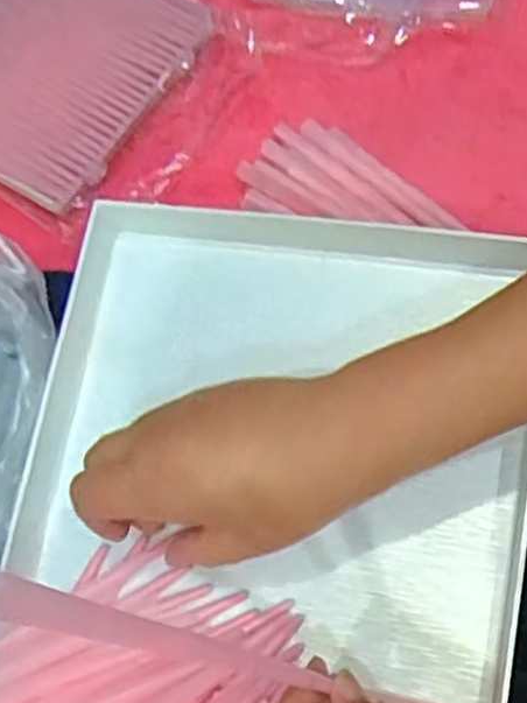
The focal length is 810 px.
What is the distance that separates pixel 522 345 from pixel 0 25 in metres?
0.57

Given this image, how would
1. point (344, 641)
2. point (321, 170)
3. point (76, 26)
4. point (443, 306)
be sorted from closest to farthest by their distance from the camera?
1. point (344, 641)
2. point (443, 306)
3. point (321, 170)
4. point (76, 26)

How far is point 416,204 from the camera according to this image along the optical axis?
2.082ft

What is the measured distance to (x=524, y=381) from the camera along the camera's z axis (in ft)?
1.04

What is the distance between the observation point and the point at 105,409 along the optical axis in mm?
447

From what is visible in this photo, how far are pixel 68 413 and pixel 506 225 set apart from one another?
37.1 cm

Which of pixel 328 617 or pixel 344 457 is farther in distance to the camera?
pixel 328 617

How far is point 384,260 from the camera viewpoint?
453 millimetres

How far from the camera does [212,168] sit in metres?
0.66

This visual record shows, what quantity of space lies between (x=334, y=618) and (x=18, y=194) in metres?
0.42

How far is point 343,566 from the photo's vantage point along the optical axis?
39.1 centimetres

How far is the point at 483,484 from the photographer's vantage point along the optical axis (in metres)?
0.39

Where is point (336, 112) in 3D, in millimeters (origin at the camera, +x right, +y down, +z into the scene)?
(61, -186, 684)

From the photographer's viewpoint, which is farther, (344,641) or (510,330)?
(344,641)

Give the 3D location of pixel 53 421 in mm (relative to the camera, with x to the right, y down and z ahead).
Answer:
(-110, 39, 441)

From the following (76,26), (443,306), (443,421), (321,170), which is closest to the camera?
(443,421)

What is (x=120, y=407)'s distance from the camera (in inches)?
17.63

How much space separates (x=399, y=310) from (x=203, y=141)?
291 millimetres

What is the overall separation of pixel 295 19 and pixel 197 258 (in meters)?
0.33

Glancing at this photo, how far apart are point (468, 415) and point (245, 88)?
44.4 cm

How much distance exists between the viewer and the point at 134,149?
0.66m

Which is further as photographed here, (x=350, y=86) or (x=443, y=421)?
(x=350, y=86)

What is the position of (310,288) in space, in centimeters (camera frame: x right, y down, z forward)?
(2.7, -3.3, 46.0)
